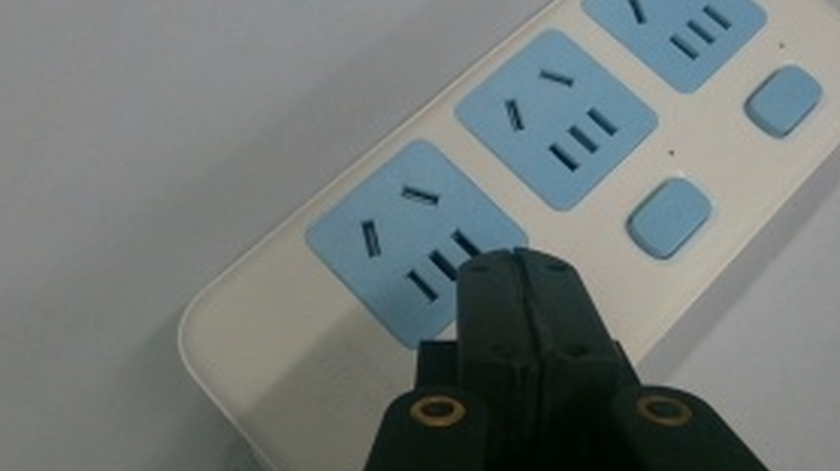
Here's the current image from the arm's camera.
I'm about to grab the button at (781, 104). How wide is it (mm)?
Approx. 12 millimeters.

